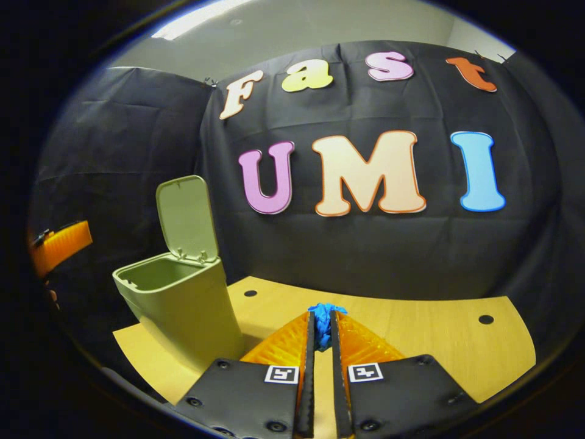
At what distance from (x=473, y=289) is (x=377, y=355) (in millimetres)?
705

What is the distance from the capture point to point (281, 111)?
2.363 ft

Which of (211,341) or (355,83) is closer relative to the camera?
(211,341)

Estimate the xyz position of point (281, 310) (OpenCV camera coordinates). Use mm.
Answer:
(-48, 348, 593)

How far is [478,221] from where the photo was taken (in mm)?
400

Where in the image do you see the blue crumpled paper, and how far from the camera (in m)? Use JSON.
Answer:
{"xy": [323, 320], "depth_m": 0.129}

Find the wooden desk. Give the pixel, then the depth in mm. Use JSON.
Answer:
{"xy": [431, 341], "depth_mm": 310}

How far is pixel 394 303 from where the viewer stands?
54.2 centimetres

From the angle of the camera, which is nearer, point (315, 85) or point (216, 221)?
point (315, 85)

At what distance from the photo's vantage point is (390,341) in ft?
1.203

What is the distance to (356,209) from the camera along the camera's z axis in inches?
24.22

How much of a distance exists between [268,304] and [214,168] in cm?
77.9

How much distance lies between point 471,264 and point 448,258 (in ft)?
0.325

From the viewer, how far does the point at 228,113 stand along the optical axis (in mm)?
851

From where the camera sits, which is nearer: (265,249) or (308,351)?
(308,351)

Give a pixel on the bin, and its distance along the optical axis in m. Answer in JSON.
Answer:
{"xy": [181, 305], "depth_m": 0.256}

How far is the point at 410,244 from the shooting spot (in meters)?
0.534

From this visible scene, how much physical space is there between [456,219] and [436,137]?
317 millimetres

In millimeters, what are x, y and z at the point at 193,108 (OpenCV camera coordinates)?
(-619, -737, 858)

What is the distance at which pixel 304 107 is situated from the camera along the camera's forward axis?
67.1 cm
